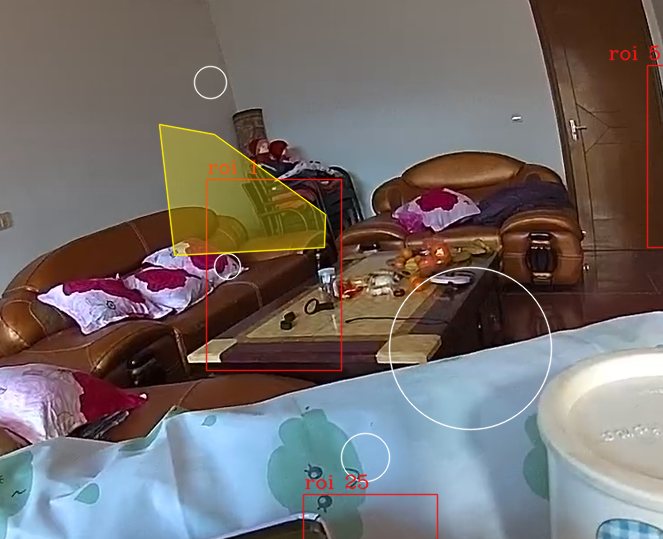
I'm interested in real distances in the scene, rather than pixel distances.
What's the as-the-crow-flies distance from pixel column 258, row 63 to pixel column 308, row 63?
0.45 m.
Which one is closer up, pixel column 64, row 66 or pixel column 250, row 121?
Pixel column 64, row 66.
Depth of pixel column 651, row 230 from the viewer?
3.77 m.
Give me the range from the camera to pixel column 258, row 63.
4.52 m.
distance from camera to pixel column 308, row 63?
4.37 m.
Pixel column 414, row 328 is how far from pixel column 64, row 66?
2.86 m.
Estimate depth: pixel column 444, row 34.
3.97 m.
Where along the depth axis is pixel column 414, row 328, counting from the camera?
1.53 m.
